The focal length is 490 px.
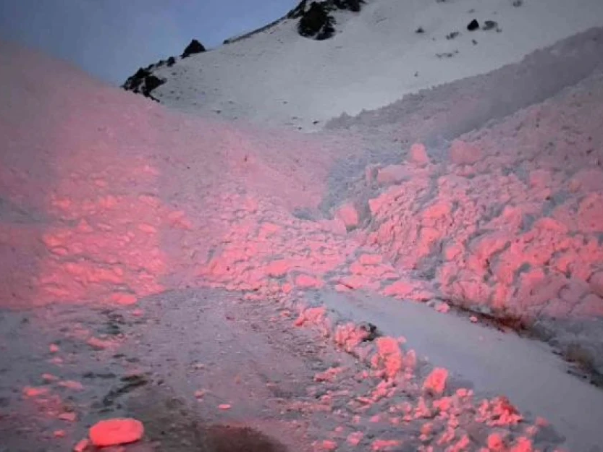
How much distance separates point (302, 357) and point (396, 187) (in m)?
4.50

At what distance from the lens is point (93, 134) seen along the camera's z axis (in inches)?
320

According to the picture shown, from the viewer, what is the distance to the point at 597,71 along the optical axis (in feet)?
31.9

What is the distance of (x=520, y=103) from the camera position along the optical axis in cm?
1088

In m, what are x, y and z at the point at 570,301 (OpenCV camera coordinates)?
(2.81, 0.79, 5.01)

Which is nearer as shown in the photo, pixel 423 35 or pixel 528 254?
pixel 528 254

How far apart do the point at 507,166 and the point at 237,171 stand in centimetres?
464

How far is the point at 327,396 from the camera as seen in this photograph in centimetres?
359

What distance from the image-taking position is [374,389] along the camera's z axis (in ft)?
12.0

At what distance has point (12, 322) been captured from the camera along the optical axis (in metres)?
4.15

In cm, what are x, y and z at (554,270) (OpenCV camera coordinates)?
(284, 50, 537)

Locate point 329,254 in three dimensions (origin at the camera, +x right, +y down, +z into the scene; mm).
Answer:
(379, 395, 6681)

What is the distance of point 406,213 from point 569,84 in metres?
6.44

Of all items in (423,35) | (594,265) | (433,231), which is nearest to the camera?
(594,265)

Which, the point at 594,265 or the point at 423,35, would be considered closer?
the point at 594,265

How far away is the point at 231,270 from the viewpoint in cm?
604

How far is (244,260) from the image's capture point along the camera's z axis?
6241 mm

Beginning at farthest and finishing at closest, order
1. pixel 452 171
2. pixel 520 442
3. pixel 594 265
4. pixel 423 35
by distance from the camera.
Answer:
pixel 423 35, pixel 452 171, pixel 594 265, pixel 520 442

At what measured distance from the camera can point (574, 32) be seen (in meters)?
19.6

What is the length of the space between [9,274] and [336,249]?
3889 millimetres

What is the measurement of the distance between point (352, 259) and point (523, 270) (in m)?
2.17

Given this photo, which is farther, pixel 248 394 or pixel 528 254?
pixel 528 254

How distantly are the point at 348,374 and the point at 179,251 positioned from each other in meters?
3.15
